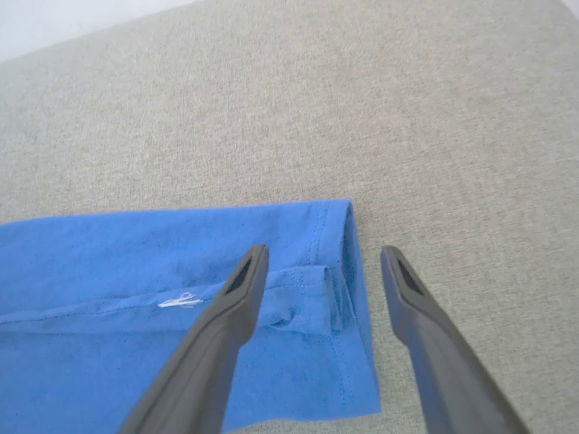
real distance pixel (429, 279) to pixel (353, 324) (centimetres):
5
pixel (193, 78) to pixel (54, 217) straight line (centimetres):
15
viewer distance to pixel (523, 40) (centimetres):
22
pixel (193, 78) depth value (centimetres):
27
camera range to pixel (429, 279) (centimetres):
17
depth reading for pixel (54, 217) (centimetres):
23
